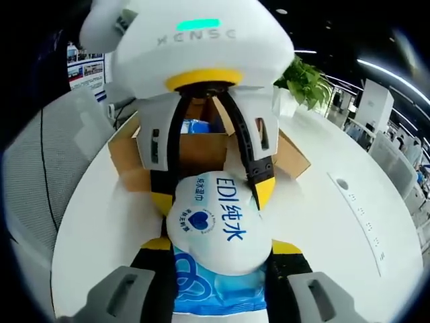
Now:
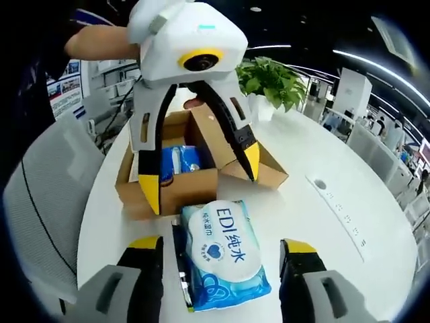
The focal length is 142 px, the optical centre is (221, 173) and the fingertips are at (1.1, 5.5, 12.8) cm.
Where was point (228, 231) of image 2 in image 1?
[226, 200]
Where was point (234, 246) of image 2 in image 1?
[231, 219]
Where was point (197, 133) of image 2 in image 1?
[212, 109]
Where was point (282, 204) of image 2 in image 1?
[300, 195]
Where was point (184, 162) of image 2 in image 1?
[192, 131]
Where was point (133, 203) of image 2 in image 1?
[127, 169]
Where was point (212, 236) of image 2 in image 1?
[202, 202]
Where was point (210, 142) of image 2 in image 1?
[225, 117]
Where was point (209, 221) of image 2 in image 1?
[204, 187]
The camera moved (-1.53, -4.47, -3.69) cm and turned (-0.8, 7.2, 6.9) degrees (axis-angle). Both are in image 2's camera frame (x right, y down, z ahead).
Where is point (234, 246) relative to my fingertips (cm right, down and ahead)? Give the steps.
Match in image 1: (231, 219)
Lens distortion: too large to triangulate
Estimated depth ≈ 13.8 cm
Right of the camera ≈ 1.4 cm
Down from the camera ≈ 7.8 cm
Offset = (right, down, depth) - fingertips = (1.4, 7.8, 13.8) - (1.1, 5.5, 12.8) = (0.3, 2.3, 1.0) cm
Between the fingers? no
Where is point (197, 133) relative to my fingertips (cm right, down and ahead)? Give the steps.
Match in image 1: (212, 109)
Lens distortion: too large to triangulate
Estimated depth ≈ 31.6 cm
Right of the camera ≈ -5.7 cm
Down from the camera ≈ -9.3 cm
Offset = (right, down, depth) - fingertips = (-5.7, -9.3, 31.6) - (1.1, 5.5, 12.8) = (-6.8, -14.8, 18.8) cm
Between the fingers? no
